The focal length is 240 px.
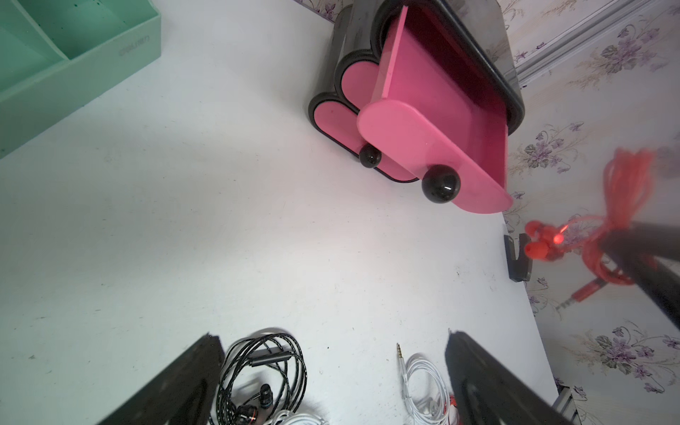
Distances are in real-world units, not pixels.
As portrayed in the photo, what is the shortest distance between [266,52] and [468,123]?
0.269 m

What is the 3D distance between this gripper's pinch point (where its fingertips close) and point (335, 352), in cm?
18.5

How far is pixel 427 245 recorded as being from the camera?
15.75 inches

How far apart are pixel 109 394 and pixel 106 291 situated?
63 millimetres

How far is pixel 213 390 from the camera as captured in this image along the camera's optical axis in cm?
8.9

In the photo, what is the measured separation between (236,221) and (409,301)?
255 mm

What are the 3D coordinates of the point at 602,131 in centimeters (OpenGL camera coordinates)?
(60.6, 16.7, -53.9)

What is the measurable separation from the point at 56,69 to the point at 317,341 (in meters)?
0.284

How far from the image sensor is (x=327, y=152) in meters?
0.328

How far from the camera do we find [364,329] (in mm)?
284

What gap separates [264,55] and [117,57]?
0.541 feet

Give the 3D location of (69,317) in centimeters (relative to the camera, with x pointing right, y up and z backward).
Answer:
(-17.6, -6.7, -15.6)

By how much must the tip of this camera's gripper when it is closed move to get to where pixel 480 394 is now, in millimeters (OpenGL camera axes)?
(46, -5, 19)

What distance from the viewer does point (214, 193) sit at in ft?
0.750

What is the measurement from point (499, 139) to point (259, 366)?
0.324 meters

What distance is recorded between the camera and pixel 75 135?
182mm

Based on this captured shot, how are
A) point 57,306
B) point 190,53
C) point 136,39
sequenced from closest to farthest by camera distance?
1. point 57,306
2. point 136,39
3. point 190,53

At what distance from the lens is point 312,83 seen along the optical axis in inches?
13.71

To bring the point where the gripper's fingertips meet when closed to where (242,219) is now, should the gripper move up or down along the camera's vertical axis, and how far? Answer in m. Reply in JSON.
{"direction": "up", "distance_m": 0.041}

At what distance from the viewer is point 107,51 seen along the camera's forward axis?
17.7 cm

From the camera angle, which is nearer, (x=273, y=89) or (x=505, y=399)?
(x=505, y=399)

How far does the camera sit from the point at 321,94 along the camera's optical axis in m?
0.281

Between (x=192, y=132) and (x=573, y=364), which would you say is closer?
(x=192, y=132)

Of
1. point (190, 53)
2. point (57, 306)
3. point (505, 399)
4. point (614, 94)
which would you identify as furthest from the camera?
point (614, 94)

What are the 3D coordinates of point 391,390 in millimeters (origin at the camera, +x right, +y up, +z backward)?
(66, -202, -283)

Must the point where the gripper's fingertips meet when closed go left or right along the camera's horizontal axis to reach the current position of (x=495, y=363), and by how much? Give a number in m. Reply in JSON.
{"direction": "right", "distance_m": 0.051}

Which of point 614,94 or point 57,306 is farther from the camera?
point 614,94
